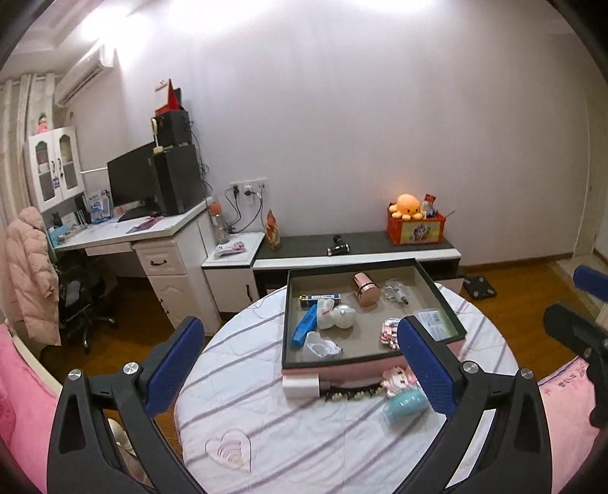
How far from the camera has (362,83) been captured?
3.414 ft

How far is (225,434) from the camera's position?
0.228 meters

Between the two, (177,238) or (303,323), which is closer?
(303,323)

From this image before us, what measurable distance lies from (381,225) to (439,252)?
42.8 cm

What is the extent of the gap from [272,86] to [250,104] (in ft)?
0.556

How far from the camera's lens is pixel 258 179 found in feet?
4.463

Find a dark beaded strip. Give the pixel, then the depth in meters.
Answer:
(350, 391), 0.275 meters

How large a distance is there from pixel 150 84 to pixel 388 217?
185.6 cm

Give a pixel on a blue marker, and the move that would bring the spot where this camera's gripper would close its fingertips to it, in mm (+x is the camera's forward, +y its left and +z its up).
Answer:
[305,326], offset (257, -12, -95)

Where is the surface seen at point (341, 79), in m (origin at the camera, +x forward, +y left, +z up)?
(1.043, -0.239, 0.960)

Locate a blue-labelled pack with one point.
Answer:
(319, 298)

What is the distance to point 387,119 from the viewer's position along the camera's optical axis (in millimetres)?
1127

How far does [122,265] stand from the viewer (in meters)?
1.862

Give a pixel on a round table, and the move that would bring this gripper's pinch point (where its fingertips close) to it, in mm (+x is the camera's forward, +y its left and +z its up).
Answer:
(304, 429), offset (105, -8, -195)

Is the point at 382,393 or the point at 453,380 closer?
the point at 453,380

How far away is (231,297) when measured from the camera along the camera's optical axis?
4.337 feet

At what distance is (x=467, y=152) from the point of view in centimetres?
113.4

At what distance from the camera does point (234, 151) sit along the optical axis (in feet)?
4.227

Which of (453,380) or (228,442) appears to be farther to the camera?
(228,442)

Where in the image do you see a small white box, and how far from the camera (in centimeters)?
(302, 386), 26.8 centimeters

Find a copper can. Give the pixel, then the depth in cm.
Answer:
(367, 291), 41.8 cm

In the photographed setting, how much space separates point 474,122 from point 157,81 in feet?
7.006

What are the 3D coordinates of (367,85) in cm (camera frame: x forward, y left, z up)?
(104.5, -39.0, 93.2)
